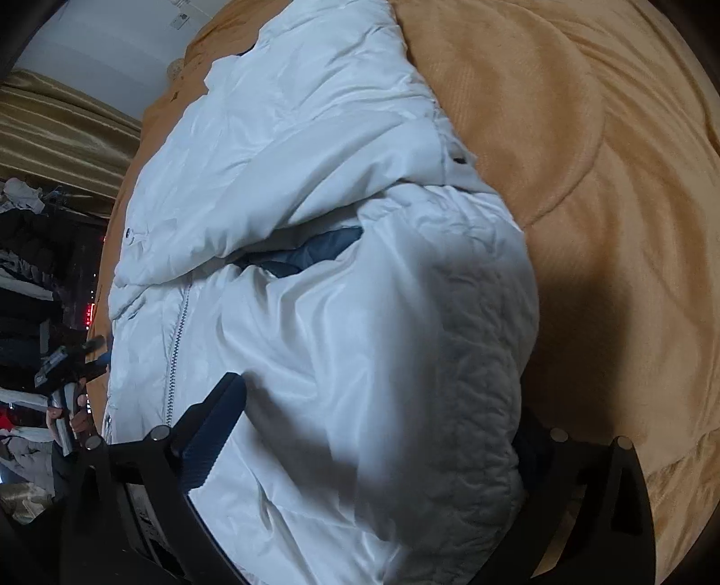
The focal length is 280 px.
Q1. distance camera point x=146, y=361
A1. 18.7 cm

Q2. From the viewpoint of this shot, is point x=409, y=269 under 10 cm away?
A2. yes

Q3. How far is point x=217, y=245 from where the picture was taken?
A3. 14.1 cm

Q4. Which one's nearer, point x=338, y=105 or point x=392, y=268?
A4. point x=392, y=268

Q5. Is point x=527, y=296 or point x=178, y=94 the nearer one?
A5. point x=527, y=296

